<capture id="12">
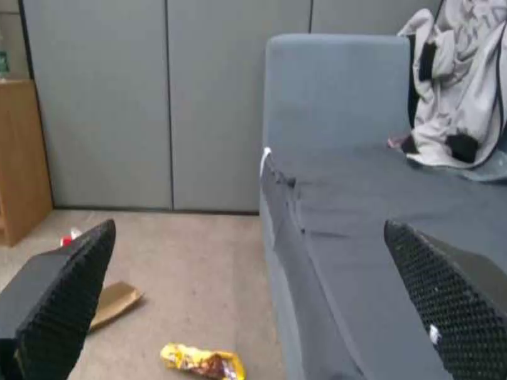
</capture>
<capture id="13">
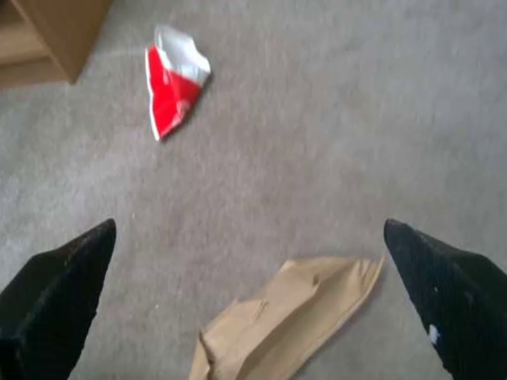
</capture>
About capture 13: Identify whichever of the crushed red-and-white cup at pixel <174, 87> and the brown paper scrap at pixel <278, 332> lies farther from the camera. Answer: the crushed red-and-white cup
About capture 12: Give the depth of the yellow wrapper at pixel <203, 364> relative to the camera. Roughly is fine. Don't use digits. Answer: six hundred ninety-nine millimetres
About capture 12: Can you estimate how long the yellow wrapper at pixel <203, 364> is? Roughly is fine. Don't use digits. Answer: two hundred three millimetres
